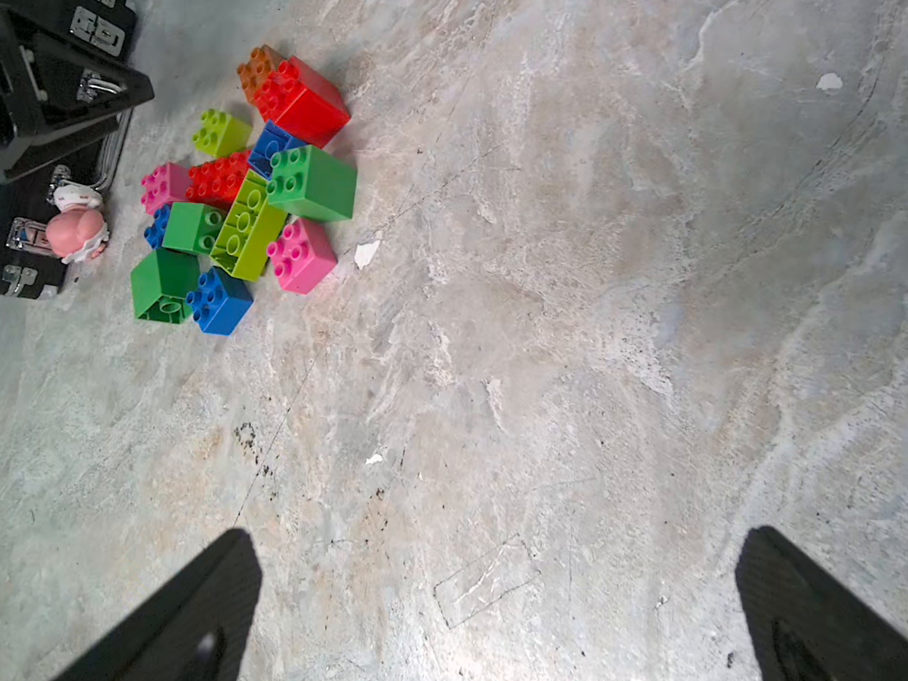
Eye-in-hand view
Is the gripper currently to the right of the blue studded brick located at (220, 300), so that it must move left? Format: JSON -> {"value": true}
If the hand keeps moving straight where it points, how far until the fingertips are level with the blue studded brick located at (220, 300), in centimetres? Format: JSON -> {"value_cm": 22.9}
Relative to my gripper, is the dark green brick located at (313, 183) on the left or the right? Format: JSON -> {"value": "left"}
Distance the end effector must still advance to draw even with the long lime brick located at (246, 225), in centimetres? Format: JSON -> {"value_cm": 26.0}
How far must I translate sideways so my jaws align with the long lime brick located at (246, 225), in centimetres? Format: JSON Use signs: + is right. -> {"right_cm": -17.1}
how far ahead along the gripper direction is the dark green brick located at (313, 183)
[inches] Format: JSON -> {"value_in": 8.7}
